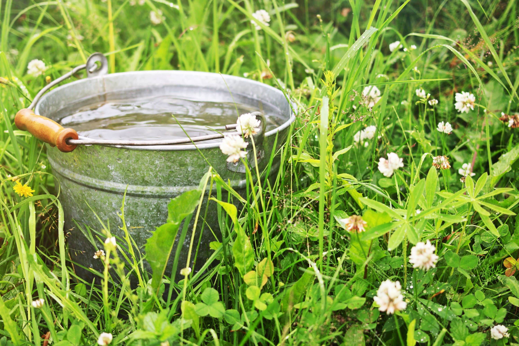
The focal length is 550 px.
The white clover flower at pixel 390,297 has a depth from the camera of 49.4 cm.
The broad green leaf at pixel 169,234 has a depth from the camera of 52.7 cm.
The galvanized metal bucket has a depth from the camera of 58.3 cm.
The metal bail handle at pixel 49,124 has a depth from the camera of 58.6 cm.
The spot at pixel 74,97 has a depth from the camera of 78.7 cm.
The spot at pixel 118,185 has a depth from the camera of 60.2 cm.
